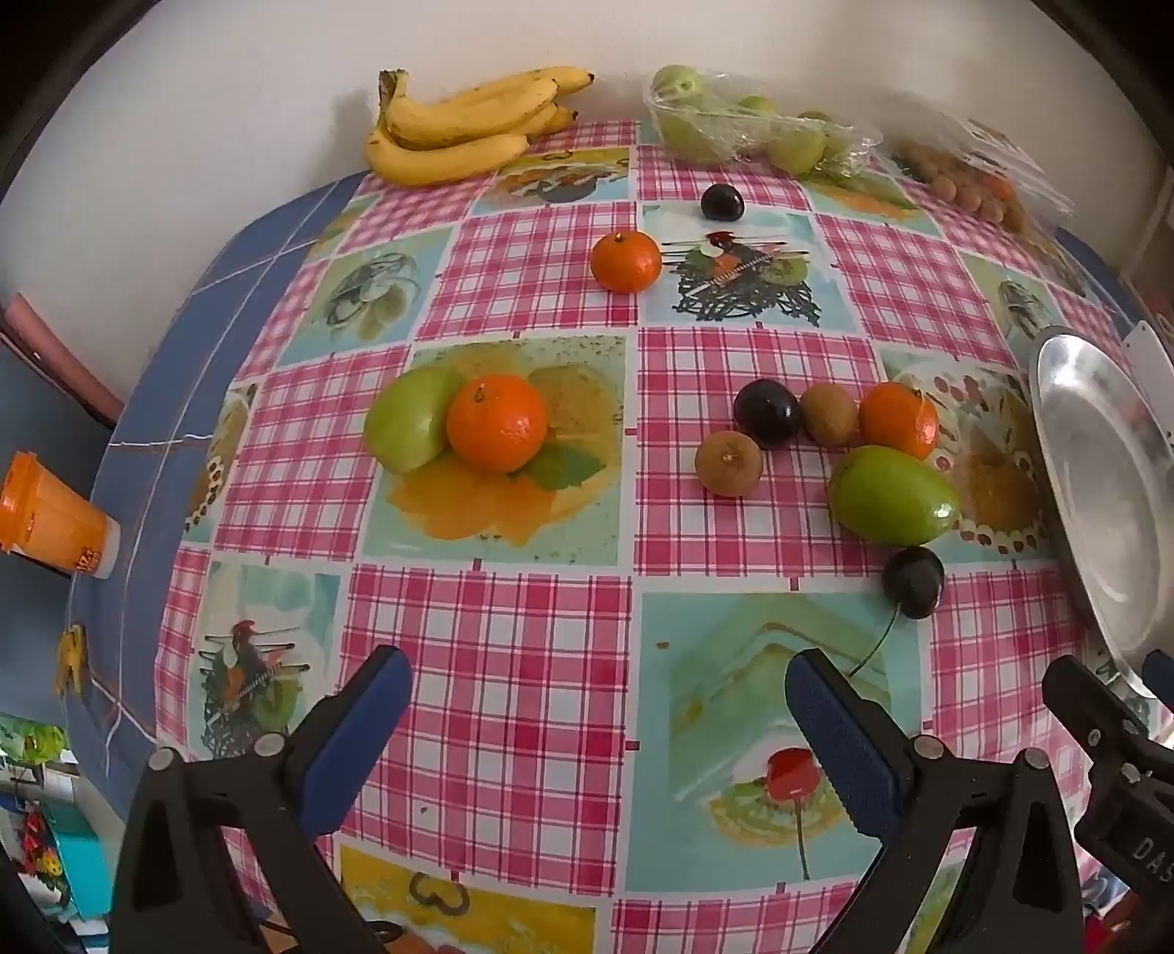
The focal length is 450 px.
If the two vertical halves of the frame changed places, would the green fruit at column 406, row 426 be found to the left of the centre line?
no
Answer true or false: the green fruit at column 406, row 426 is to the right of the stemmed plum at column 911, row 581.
false
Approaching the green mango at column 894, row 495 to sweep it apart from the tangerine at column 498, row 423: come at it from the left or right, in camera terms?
left
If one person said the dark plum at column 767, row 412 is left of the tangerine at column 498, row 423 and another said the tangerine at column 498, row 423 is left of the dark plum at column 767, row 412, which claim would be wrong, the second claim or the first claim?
the first claim
